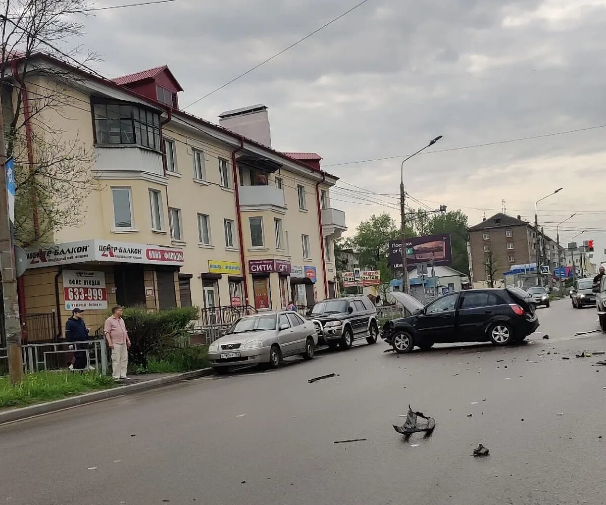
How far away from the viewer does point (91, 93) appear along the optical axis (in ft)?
82.6

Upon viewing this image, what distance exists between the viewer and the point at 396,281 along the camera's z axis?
71.4 meters

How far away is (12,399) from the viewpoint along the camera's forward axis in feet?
42.5

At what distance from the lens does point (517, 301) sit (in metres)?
18.1

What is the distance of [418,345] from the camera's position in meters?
18.9

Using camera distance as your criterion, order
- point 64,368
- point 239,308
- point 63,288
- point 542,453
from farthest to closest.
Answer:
point 239,308, point 63,288, point 64,368, point 542,453

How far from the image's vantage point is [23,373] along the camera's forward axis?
51.2 ft

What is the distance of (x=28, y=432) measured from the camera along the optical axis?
10.2m

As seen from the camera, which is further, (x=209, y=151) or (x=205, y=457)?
(x=209, y=151)

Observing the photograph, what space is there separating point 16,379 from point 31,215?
8.74 m

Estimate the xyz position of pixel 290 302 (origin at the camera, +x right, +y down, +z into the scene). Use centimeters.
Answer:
(-65, 263, 3706)

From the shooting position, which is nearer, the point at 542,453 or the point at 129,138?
the point at 542,453

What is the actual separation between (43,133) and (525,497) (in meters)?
21.8

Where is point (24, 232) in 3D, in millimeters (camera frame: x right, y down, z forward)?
(-8390, -601, 21109)

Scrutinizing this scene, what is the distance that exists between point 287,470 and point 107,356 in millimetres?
11717

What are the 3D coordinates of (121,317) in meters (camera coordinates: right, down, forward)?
(-4.59, 1.66, 17.75)

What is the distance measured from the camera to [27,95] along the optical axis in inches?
906

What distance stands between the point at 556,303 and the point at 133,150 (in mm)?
44253

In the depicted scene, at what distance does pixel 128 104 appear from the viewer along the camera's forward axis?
26.2 metres

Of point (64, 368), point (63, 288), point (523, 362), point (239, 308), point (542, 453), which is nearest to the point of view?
point (542, 453)

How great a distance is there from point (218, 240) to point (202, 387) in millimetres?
18911

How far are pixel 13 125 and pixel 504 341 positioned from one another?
14.5 metres

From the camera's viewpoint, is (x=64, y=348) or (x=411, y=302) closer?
(x=64, y=348)
